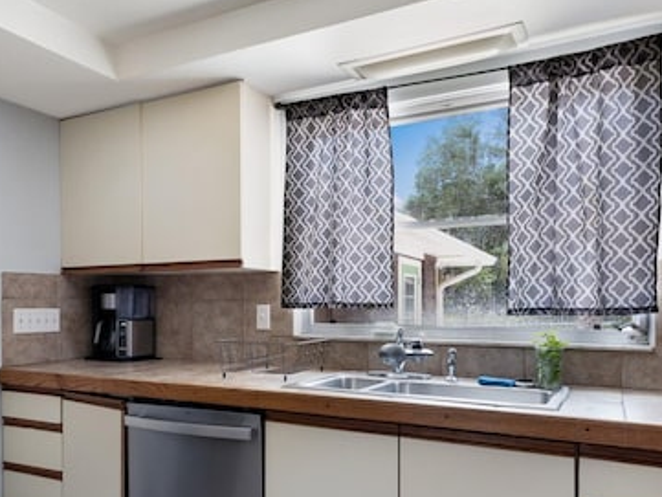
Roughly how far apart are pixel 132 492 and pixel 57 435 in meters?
0.46

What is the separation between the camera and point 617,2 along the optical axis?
187 centimetres

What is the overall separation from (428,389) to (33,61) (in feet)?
6.44

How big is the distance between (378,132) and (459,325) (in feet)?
2.88

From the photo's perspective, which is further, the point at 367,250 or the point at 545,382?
the point at 367,250

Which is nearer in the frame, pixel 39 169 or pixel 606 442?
pixel 606 442

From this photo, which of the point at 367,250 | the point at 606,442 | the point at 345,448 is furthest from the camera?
the point at 367,250

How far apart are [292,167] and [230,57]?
608mm

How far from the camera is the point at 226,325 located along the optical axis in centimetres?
270

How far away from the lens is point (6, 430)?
2.35 m

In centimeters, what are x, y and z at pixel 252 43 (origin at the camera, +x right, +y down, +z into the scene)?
(-29, -73, 208)

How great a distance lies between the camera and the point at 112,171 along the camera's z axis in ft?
8.70

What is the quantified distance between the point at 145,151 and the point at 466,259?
151 centimetres

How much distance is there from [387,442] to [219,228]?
1181mm

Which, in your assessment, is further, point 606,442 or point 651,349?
point 651,349

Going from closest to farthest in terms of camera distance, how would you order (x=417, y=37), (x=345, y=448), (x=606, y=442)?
(x=606, y=442) < (x=345, y=448) < (x=417, y=37)

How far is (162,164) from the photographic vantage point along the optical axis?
8.28ft

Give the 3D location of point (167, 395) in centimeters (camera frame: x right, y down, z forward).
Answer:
(-60, 54, 197)

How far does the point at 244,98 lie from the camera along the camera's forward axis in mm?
2403

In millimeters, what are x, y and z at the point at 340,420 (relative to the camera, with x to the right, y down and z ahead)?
(26, 545, 1736)

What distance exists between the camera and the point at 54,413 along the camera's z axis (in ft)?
7.34

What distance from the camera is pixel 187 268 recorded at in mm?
2441

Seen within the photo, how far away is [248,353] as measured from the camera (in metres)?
2.64
